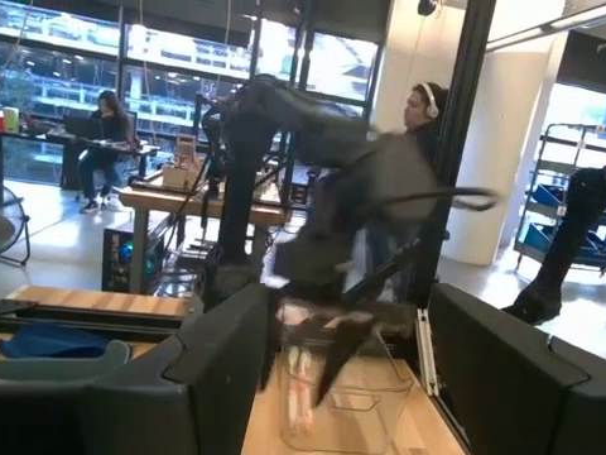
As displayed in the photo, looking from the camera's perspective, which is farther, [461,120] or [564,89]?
[564,89]

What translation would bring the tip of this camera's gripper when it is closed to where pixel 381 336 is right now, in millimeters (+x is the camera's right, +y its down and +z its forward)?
(144, 199, 703)

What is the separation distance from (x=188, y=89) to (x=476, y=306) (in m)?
4.304

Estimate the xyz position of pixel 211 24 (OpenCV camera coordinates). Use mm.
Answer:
(-872, -1938, 3943)

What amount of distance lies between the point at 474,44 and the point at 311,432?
0.635m

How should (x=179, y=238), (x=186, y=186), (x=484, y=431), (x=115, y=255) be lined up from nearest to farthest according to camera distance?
(x=484, y=431) → (x=186, y=186) → (x=115, y=255) → (x=179, y=238)

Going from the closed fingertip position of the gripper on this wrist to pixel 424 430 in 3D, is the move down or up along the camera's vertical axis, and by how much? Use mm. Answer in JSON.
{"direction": "down", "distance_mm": 276}

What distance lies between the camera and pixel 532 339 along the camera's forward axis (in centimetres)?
7.2

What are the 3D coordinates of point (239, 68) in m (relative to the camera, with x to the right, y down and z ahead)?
(-0.615, -1.538, 3.999)

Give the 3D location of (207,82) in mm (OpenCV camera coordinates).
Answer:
(-923, -1405, 4016)

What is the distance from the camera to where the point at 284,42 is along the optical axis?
12.783ft

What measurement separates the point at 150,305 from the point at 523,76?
13.990 feet

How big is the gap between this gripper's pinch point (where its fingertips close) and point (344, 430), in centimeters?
52.4

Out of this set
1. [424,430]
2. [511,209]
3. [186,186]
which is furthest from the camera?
[511,209]

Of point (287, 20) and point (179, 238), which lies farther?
point (287, 20)

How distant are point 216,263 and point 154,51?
3.902 meters

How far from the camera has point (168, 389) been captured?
5.4 cm

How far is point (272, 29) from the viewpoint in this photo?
388.3 centimetres

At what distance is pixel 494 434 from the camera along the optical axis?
7.5 cm

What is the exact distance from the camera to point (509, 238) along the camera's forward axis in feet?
14.454

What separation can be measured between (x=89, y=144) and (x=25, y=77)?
3.362ft

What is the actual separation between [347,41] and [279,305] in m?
4.496

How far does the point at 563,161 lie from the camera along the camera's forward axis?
172.25 inches

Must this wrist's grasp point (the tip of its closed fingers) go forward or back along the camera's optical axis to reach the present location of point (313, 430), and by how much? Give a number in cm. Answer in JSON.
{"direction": "forward", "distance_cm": 44.3}

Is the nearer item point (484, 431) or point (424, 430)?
point (484, 431)

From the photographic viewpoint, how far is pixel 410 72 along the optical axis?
4261mm

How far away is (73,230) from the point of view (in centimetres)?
385.1
